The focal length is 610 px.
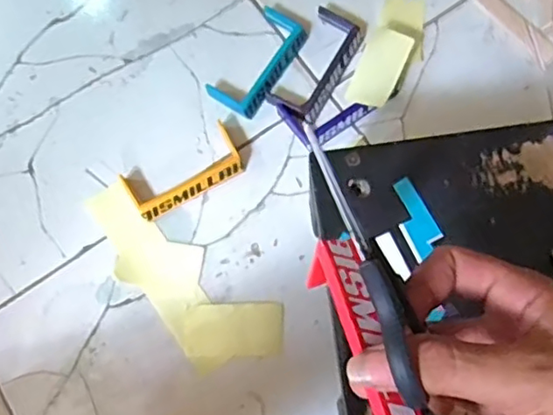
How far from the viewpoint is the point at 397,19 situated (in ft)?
1.95

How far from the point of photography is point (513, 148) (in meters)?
0.43

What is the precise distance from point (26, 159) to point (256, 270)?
9.94 inches

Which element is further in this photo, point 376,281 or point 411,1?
point 411,1

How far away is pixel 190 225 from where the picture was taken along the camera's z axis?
1.847 ft

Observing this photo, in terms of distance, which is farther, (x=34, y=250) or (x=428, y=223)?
(x=34, y=250)

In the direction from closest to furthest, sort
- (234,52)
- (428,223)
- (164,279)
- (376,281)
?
(376,281) < (428,223) < (164,279) < (234,52)

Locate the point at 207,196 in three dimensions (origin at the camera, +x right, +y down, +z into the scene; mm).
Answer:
(-64, -10, 567)

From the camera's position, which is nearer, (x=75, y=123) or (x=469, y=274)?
(x=469, y=274)

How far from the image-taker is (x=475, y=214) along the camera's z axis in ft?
1.37

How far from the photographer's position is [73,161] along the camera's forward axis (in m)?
0.59

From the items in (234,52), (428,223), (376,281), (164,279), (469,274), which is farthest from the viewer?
(234,52)

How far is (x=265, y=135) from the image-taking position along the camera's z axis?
0.58 m

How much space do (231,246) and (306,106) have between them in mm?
149

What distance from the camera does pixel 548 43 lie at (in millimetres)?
582

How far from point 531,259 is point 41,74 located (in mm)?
487

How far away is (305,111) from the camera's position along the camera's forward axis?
57.1cm

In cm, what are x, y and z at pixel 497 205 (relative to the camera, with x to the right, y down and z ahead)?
(15.0, -0.2, 41.7)

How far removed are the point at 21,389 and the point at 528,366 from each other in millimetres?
453

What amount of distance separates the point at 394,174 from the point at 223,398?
0.24 m

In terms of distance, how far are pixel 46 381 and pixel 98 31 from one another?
0.35 metres

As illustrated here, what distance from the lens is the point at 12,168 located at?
591 millimetres

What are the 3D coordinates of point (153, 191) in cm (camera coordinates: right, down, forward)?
(-11.6, -1.5, 57.4)
